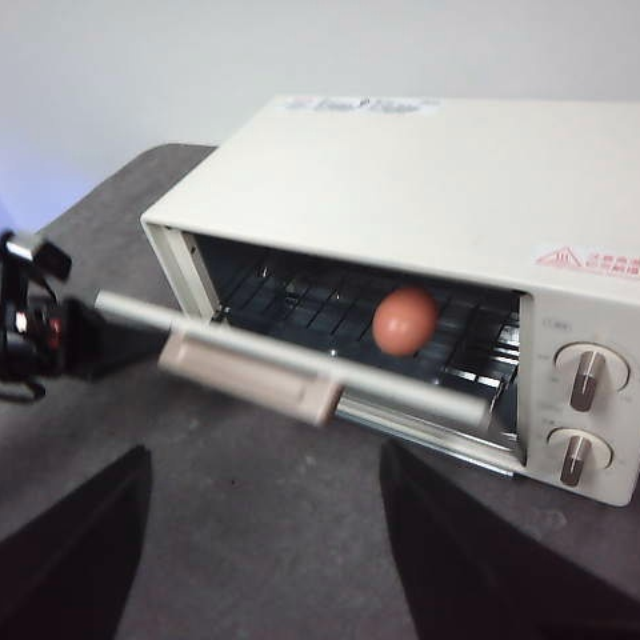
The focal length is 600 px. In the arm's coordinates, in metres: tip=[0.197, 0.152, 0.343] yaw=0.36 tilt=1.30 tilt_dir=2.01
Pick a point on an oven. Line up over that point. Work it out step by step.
Oven: at (427, 162)
Where the gripper would land: below the image
Offset right in the image ~ 0.090 m
Offset up in the image ~ 0.323 m
Image right, in the arm's axes = (cos(yaw), sin(yaw)) = (cos(0.36), sin(0.36)) = (0.936, 0.352)
Image up, in the arm's axes = (-sin(yaw), cos(yaw)) = (-0.352, 0.936)
Move = offset right * image right + offset up * image up = 0.090 * (0.936, 0.352) + 0.323 * (-0.352, 0.936) = (-0.029, 0.334) m
Target = tip + move = (0.197, 0.152) + (-0.029, 0.334) = (0.168, 0.486) m
Distance to move = sqrt((-0.029)**2 + 0.334**2) = 0.335 m
Lined up to begin with (within 0.02 m)? 0.335 >= 0.02, so no
